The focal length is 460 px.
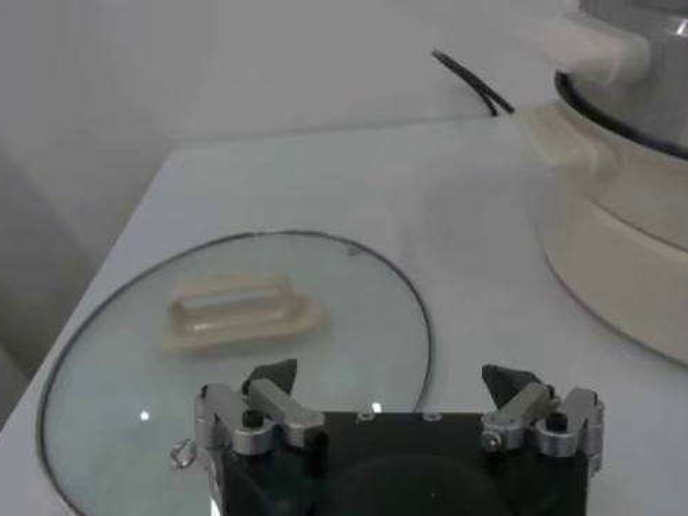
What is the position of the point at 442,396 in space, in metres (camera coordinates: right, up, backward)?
(0.067, -0.094, -0.310)

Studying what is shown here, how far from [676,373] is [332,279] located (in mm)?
264

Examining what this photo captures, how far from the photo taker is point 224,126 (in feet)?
2.093

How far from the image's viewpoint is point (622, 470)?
0.259 metres

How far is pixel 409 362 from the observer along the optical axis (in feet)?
1.076

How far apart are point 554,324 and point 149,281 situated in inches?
13.69

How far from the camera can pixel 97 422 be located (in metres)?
0.315

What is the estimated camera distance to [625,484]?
0.828 ft

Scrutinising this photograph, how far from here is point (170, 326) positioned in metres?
0.328

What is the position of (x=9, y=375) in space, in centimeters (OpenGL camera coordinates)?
(-49.2, -17.2, -69.6)

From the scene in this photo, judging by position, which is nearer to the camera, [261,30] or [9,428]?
[9,428]

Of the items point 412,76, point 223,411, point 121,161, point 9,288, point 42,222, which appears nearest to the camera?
point 223,411

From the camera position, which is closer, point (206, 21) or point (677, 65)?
point (677, 65)

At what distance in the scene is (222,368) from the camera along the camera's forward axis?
339 mm

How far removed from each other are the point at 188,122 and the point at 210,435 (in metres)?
0.551

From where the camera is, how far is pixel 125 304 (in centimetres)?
40.4

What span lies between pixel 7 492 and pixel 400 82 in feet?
1.857

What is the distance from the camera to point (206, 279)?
32.1 centimetres

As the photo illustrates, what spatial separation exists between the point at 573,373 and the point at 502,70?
1.449ft

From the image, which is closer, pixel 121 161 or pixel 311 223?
pixel 311 223

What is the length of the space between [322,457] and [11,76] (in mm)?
663

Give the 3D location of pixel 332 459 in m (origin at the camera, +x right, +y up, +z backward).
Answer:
(-0.003, -0.064, -0.147)

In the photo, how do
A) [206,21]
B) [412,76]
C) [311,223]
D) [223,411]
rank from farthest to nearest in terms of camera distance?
[412,76], [206,21], [311,223], [223,411]
